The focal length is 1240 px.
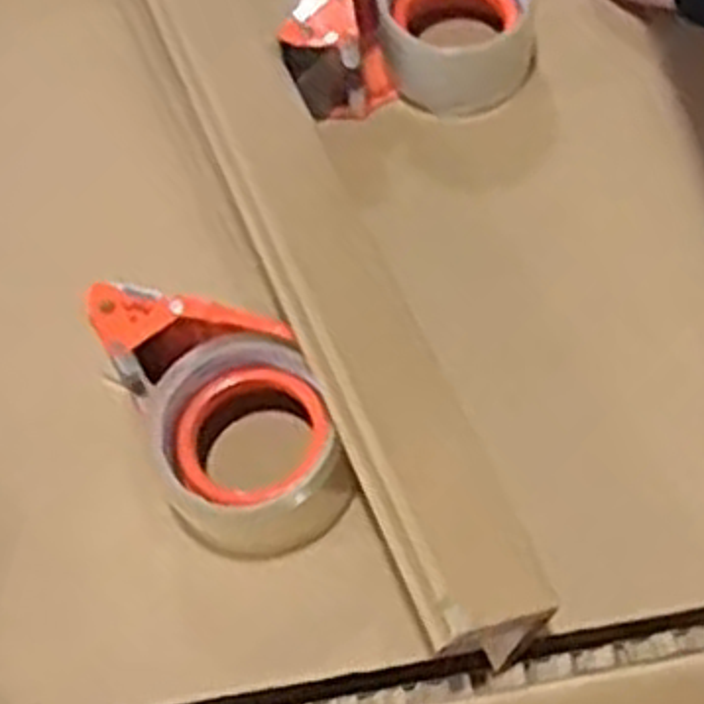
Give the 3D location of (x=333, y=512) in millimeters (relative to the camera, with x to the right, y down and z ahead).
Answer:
(-8, 76, 591)

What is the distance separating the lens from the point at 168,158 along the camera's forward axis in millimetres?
734

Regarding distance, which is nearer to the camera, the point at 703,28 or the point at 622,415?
the point at 622,415

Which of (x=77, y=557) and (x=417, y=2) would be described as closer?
(x=77, y=557)

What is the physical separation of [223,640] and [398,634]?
80 mm

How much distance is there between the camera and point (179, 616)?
1.891 ft

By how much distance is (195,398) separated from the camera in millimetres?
587

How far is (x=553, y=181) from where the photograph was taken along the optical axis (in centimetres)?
67.8

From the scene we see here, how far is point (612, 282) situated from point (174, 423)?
0.24 m

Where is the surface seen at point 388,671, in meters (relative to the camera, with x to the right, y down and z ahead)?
(0.016, 0.140, 0.539)

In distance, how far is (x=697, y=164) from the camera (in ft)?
2.16

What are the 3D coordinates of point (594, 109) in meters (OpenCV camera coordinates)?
(0.136, -0.136, 0.687)

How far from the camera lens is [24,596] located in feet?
1.95

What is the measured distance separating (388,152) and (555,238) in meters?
0.11

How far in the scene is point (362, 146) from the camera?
0.70 metres

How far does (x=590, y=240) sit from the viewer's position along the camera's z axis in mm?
656

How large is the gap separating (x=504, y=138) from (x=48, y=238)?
0.867 ft

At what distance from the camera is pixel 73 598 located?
0.59 meters

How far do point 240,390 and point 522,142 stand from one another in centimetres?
22.3

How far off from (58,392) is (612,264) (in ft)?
0.97
